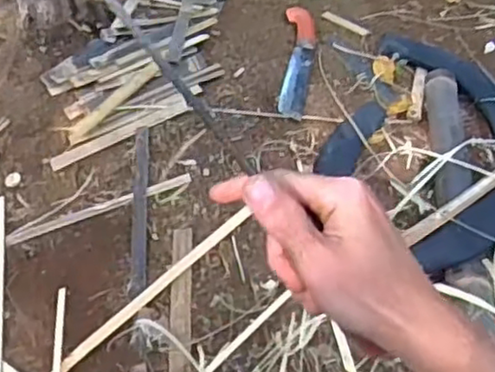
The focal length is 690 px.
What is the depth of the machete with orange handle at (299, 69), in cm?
142.1
